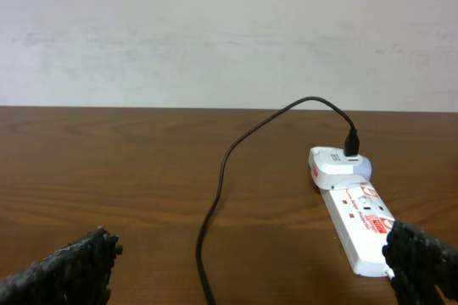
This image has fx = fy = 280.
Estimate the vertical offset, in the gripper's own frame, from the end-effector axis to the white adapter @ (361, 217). The gripper's vertical error to the white adapter @ (361, 217), expressed in its own frame, is 11.7 cm down.
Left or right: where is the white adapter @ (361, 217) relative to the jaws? With the gripper as reference, the white adapter @ (361, 217) sits to the right.
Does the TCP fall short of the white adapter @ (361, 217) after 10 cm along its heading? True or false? True
